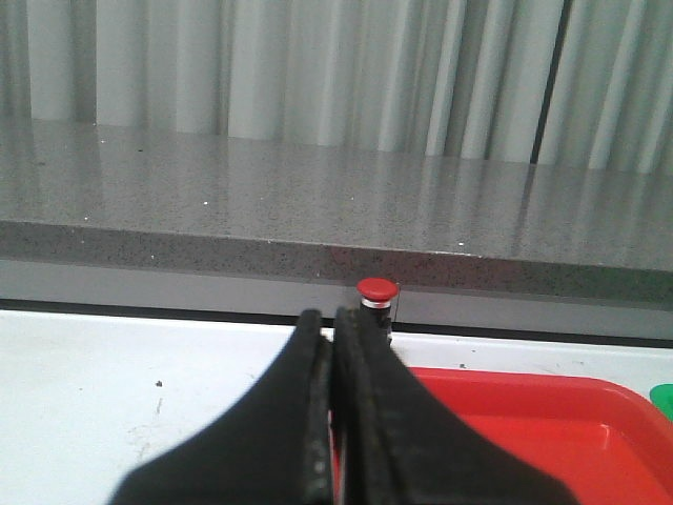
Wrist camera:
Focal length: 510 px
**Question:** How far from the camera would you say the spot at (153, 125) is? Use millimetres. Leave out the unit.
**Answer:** 1117

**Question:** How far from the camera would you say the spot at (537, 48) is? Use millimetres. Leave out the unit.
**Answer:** 1088

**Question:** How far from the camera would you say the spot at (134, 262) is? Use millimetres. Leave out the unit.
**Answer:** 527

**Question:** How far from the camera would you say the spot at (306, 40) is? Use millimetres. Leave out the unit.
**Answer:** 1090

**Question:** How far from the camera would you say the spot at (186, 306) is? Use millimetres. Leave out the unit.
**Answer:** 554

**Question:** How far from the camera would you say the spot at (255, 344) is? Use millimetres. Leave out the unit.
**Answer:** 513

